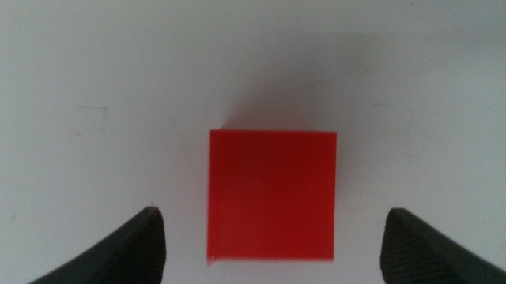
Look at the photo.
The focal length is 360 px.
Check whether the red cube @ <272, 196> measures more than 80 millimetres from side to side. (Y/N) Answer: N
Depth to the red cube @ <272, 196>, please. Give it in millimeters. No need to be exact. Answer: around 144 millimetres
